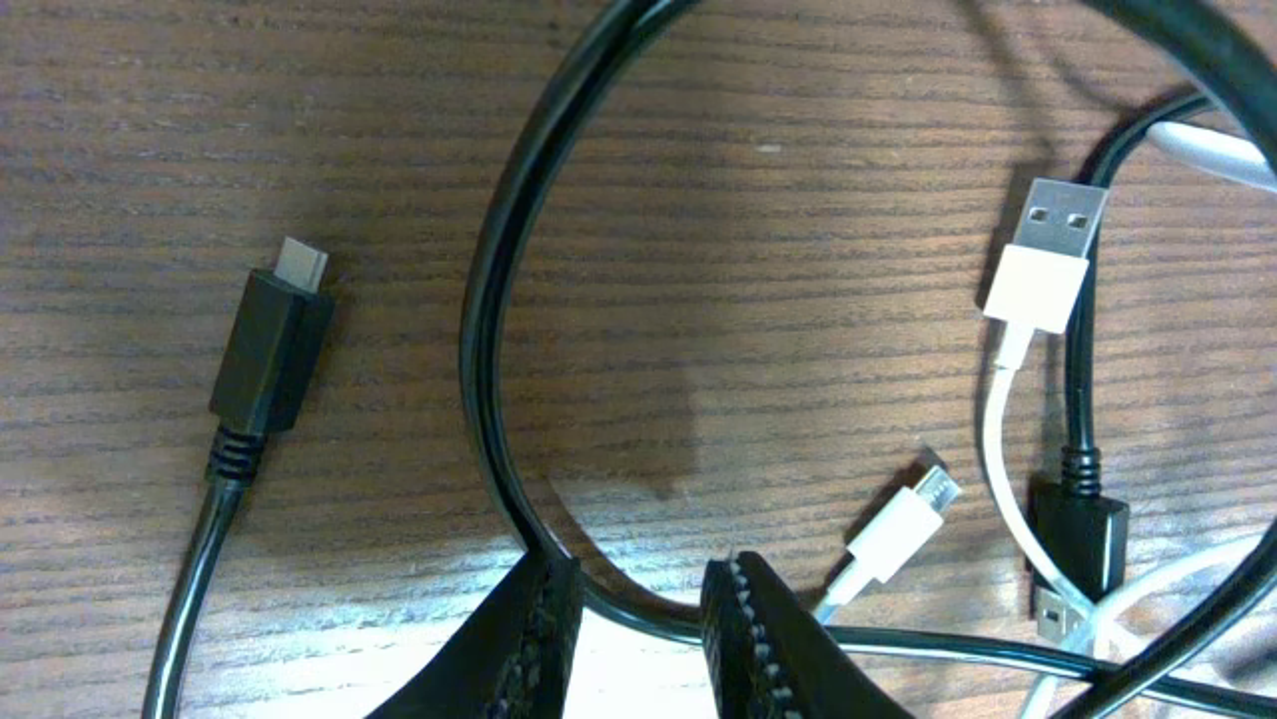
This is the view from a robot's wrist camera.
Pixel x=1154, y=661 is 0.024 m above the tabletop.
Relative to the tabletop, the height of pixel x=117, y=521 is 0.000 m.
